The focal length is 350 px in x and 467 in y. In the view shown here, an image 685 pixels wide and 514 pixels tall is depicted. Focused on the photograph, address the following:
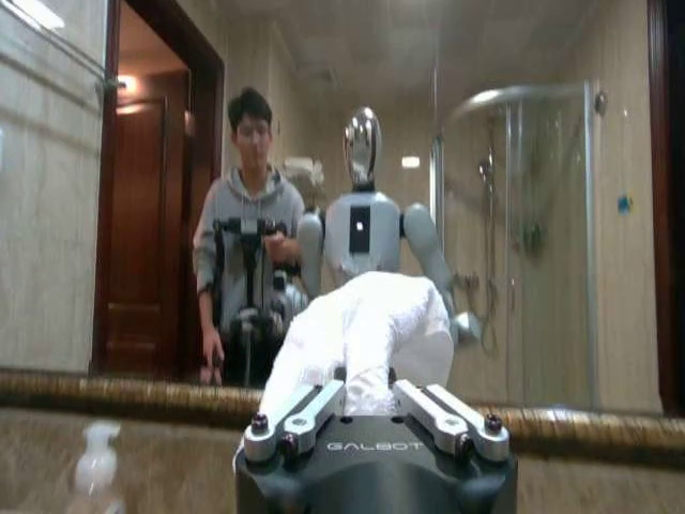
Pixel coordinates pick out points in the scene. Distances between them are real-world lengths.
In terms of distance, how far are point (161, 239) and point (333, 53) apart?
3.980ft

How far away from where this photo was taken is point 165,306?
158.8cm

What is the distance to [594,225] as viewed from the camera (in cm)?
163.0

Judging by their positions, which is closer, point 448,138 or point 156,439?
point 156,439

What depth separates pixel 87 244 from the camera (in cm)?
100.6

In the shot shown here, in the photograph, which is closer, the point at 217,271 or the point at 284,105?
the point at 217,271

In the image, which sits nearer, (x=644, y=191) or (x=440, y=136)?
(x=644, y=191)

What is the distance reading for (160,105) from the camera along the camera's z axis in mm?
1691

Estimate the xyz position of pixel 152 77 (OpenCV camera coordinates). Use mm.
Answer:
(-962, -668, 1706)

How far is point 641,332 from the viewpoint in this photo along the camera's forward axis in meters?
1.308

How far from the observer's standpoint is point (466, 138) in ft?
7.551

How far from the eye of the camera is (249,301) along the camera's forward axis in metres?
1.225

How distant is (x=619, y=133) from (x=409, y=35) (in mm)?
1075

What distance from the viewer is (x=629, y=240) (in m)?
1.389

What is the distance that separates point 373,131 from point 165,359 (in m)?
1.221

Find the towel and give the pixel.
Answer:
[364,327]

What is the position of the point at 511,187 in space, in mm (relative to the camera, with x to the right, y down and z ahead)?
(1042, -327, 2166)

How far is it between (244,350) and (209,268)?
0.255 meters
